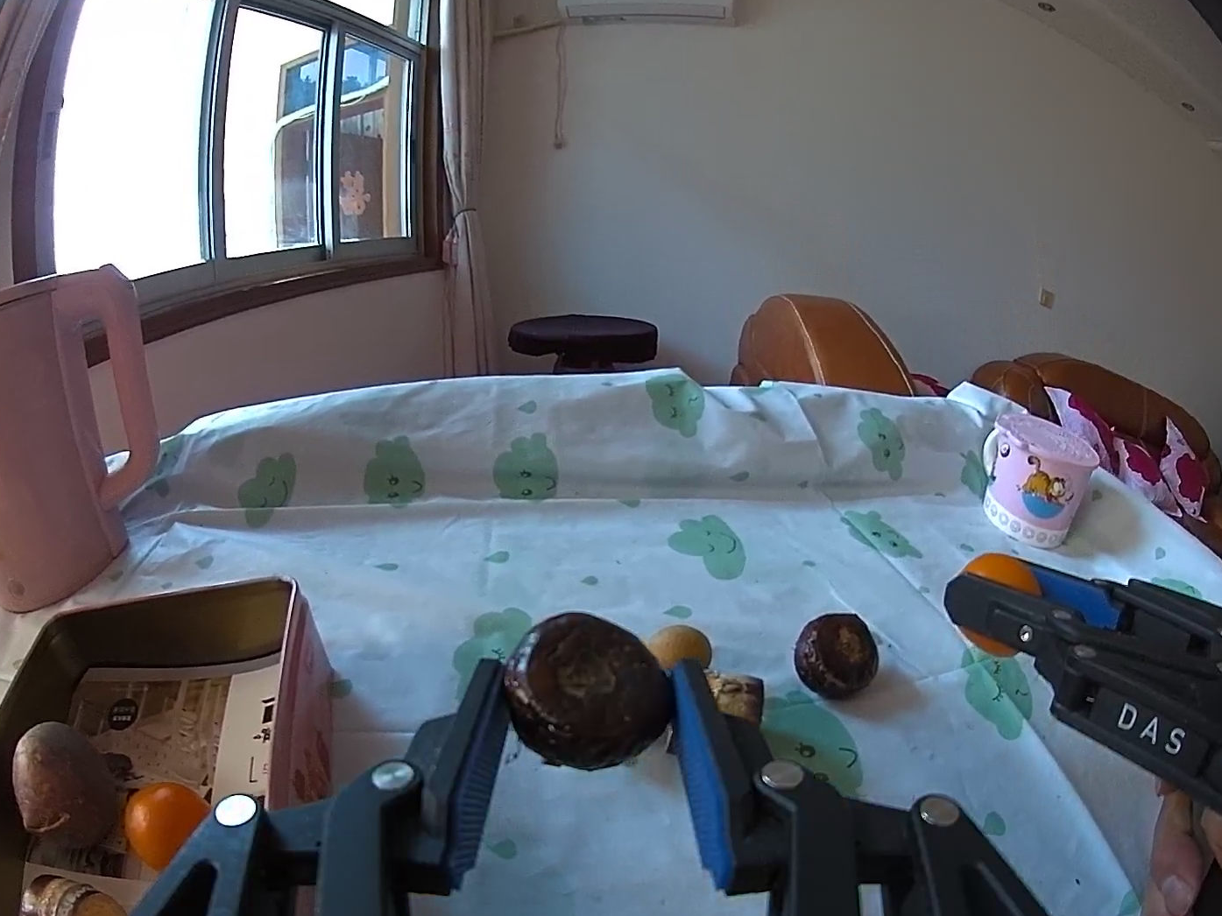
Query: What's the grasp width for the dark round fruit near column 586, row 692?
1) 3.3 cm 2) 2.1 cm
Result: 1
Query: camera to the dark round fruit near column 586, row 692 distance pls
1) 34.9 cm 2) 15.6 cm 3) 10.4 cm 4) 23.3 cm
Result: 3
